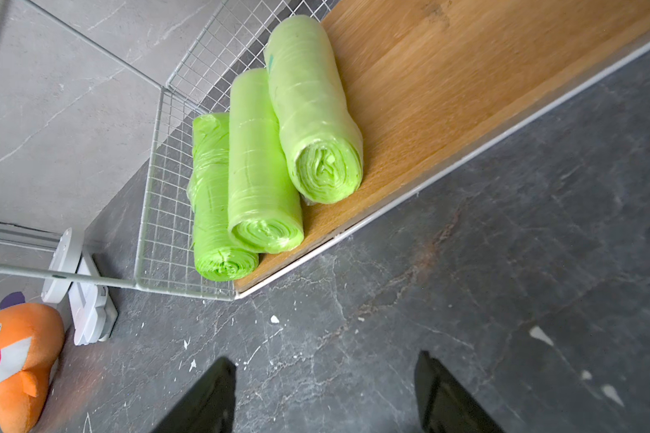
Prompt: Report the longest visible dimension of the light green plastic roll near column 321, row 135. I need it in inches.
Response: 5.1 inches

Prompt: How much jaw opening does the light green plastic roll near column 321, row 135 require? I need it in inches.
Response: 1.6 inches

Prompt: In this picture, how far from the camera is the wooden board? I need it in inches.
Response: 6.3 inches

